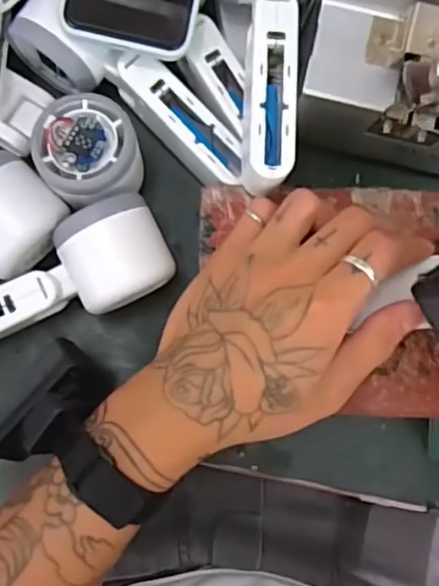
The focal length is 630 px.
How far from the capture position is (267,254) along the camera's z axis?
0.32m

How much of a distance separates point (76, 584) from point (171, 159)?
249 mm

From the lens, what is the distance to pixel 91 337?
387 mm

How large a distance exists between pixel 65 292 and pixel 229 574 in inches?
11.45

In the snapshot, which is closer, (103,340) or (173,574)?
(103,340)

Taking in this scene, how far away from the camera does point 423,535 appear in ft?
1.75

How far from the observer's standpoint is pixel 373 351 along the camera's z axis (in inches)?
12.83

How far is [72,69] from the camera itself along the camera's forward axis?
0.36 meters

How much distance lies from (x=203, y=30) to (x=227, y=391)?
210mm

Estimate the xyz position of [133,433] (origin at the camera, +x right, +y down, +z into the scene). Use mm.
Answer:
(-43, 70, 311)

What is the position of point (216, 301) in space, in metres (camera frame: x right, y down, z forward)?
(-0.002, 0.004, 0.324)

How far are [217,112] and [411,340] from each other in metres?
0.17

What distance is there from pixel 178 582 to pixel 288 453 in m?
0.19

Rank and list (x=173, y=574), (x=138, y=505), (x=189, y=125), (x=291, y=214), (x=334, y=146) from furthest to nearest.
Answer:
(x=173, y=574)
(x=334, y=146)
(x=189, y=125)
(x=291, y=214)
(x=138, y=505)

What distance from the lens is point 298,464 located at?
39.8 centimetres

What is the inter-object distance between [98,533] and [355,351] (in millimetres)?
157

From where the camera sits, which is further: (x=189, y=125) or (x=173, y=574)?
(x=173, y=574)

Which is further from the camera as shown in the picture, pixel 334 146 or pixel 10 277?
pixel 334 146

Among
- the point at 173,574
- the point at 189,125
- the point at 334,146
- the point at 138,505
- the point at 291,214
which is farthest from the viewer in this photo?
the point at 173,574

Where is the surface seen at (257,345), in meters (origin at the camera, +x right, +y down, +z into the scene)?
(0.018, 0.025, 0.303)

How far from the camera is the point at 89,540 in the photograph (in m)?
0.31

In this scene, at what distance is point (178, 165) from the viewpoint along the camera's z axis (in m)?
0.40

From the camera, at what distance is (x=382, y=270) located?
31.3 cm
